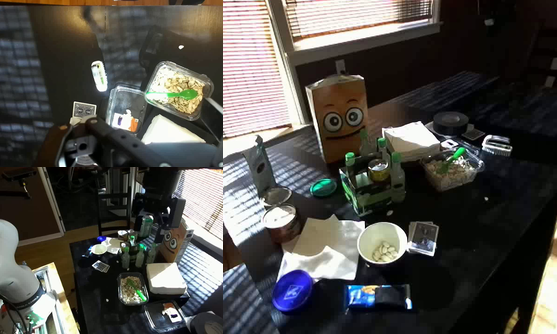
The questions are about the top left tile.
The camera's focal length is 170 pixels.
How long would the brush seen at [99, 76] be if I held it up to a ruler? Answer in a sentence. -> Taking its longest dimension, the brush seen at [99, 76] measures about 4.0 in.
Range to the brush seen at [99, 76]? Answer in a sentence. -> The range from the camera to the brush seen at [99, 76] is 21.2 in.
